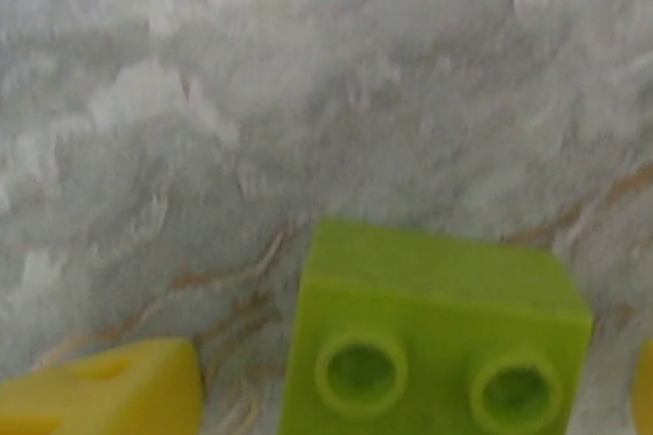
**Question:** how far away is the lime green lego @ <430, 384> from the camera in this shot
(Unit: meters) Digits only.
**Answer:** 0.073

